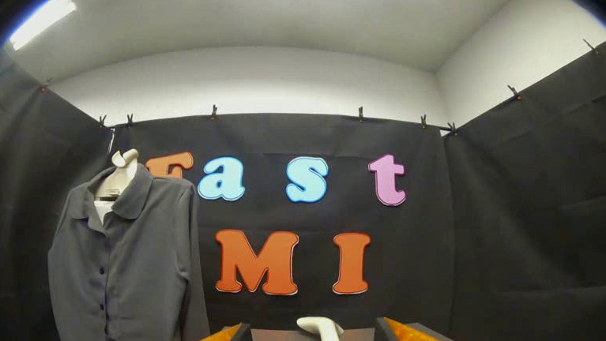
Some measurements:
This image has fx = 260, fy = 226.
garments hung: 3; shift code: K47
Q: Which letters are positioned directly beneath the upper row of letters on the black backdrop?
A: The orange letters M and I are positioned beneath the upper row.
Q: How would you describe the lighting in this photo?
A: Bright overhead indoor lighting
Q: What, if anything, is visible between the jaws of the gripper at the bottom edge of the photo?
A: A pale object with a curved end is visible between the jaws.
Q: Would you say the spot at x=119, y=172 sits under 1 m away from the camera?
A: yep
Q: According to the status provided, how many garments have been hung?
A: The status states that 3 garments have been hung.
